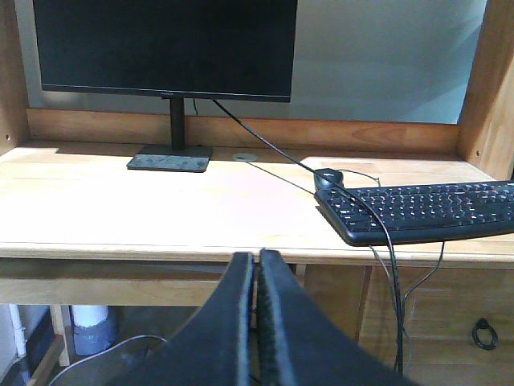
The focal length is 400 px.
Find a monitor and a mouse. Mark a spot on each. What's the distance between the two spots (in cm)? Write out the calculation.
Monitor: at (165, 48), depth ≈ 83.8 cm
Mouse: at (328, 179), depth ≈ 80.5 cm
Difference in the image plane ≈ 43.5 cm
Depth difference = 83.8 − 80.5 = 3.3 cm
Straight-line distance = √(difference in the image plane² + depth difference²) = √(43.5² + 3.3²) = 43.6 cm
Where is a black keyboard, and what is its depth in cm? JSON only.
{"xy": [426, 211], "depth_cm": 68.1}
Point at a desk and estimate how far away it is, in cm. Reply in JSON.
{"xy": [161, 209], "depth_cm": 69.8}
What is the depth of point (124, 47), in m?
0.83
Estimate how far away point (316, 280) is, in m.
0.65
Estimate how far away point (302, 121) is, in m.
1.07
